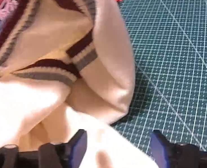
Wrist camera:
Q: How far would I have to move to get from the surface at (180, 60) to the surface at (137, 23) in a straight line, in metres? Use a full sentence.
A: The distance separating the surface at (180, 60) and the surface at (137, 23) is roughly 0.111 m.
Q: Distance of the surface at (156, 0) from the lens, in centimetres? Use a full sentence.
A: The camera sees the surface at (156, 0) at a depth of 34.7 cm.
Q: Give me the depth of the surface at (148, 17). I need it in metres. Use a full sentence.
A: In this image, the depth of the surface at (148, 17) is roughly 0.323 m.
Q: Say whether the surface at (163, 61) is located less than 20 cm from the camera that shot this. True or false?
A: False.
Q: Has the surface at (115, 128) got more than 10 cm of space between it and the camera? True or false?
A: True.
